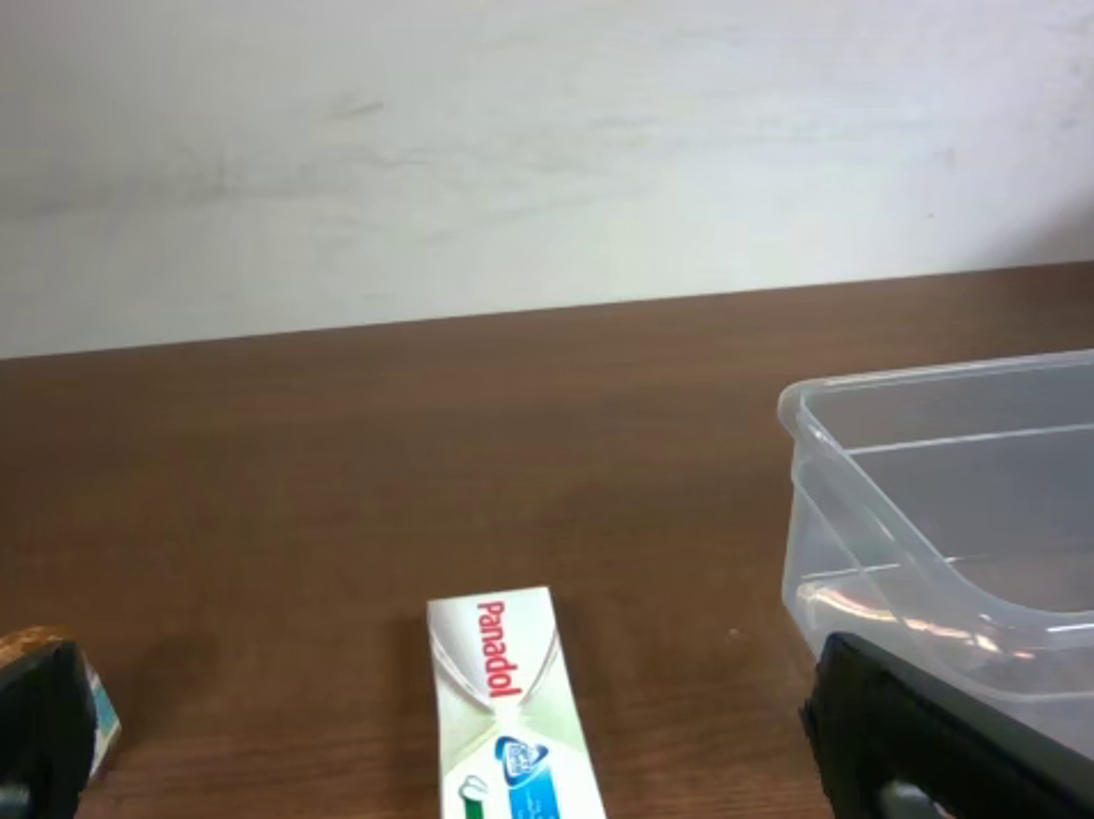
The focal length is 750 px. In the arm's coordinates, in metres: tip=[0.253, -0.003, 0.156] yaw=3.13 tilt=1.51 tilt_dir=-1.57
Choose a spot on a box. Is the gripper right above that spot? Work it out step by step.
Box: pixel (514, 753)
Going straight down, the gripper lands: below the picture
Gap right in the picture ≈ 0.008 m
Gap up in the picture ≈ 0.087 m
Picture right, in the arm's axes = (cos(yaw), sin(yaw)) = (cos(3.13), sin(3.13)) = (-1.000, 0.012)
Picture up, in the arm's axes = (-sin(yaw), cos(yaw)) = (-0.012, -1.000)
Move = gap right * picture right + gap up * picture up = 0.008 * (-1.000, 0.012) + 0.087 * (-0.012, -1.000) = (-0.009, -0.087) m
Goal = tip + move = (0.253, -0.003) + (-0.009, -0.087) = (0.244, -0.090) m
Distance to move = sqrt((-0.009)^2 + (-0.087)^2) = 0.087 m
Lined up (within 0.02 m)? 0.087 >= 0.02, so no
